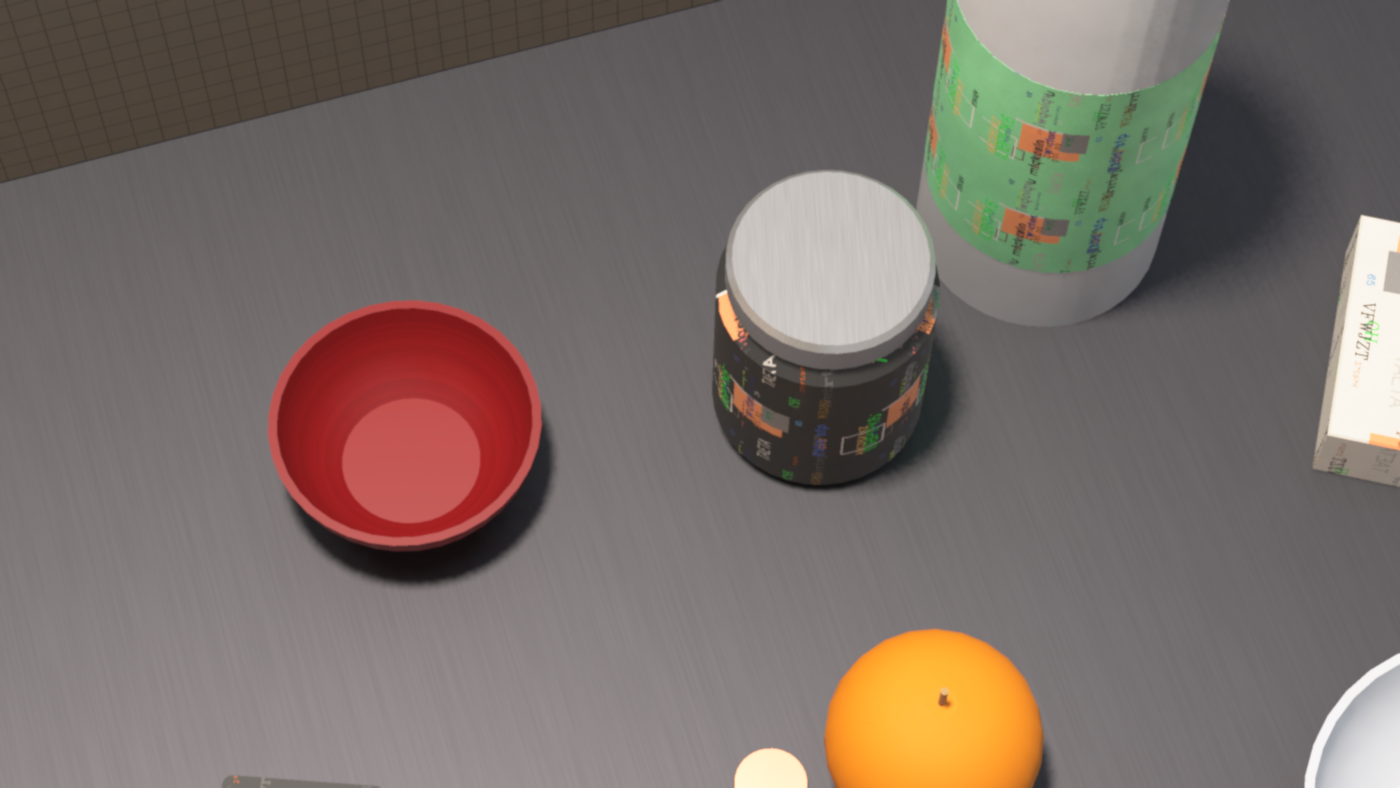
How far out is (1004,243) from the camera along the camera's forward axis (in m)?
1.061

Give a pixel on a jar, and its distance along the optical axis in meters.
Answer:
[823,326], 0.991 meters

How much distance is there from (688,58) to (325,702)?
0.929 feet

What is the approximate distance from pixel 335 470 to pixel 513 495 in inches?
2.79

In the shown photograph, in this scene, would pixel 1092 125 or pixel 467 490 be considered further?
pixel 467 490

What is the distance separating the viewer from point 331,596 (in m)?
1.057

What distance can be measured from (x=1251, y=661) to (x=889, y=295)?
7.22 inches

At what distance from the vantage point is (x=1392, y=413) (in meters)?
1.061

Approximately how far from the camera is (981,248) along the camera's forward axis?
107.2 centimetres

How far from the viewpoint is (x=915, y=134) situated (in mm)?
1142

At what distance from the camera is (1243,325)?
1.108 metres

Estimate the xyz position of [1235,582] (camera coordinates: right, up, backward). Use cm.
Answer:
(18.4, -6.5, -106.3)

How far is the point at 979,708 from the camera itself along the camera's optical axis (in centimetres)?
97.4

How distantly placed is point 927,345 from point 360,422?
8.04 inches

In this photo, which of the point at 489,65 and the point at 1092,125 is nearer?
the point at 1092,125

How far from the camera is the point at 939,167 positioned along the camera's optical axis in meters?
1.063

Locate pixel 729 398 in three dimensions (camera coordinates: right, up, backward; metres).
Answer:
(0.010, -0.002, -1.051)

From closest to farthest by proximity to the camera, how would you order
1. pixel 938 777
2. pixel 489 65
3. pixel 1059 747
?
pixel 938 777 < pixel 1059 747 < pixel 489 65
